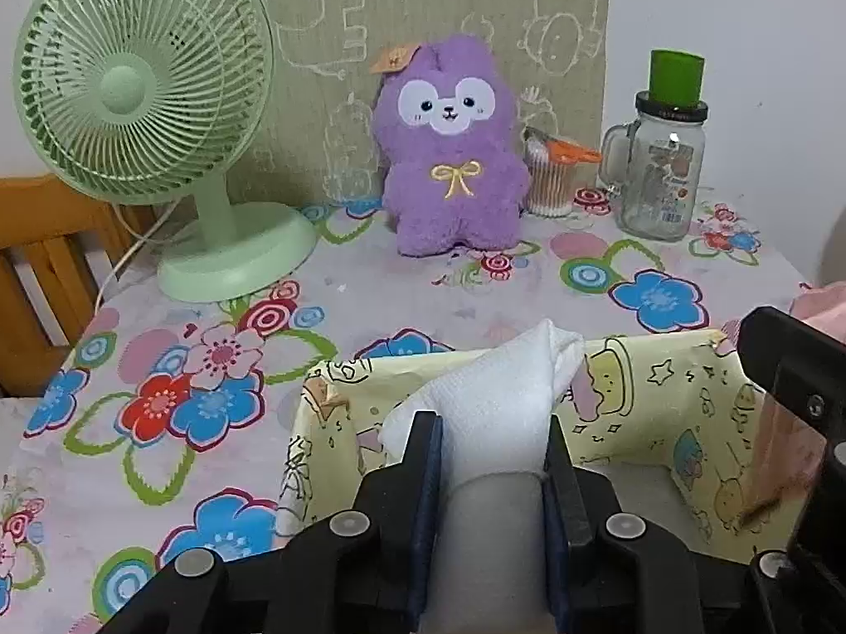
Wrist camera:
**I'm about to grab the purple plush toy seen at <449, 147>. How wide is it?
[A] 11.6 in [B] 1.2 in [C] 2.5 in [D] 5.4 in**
D

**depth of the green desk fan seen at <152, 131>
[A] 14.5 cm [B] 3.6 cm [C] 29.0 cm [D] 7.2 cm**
C

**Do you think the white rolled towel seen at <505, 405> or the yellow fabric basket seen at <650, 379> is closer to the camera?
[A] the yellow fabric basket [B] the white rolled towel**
B

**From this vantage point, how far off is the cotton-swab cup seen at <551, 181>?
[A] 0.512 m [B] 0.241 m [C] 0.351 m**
A

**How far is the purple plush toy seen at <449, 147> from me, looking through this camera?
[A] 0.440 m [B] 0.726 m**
A

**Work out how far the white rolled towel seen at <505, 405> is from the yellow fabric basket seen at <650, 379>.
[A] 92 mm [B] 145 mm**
B

